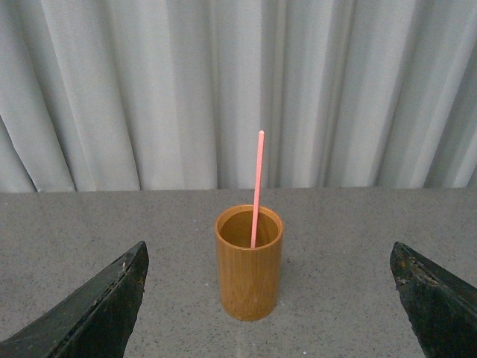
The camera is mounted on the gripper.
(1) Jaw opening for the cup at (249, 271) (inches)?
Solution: roughly 2.9 inches
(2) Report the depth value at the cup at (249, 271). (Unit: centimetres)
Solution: 32.8 centimetres, roughly.
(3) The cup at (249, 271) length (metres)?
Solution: Around 0.146 metres long.
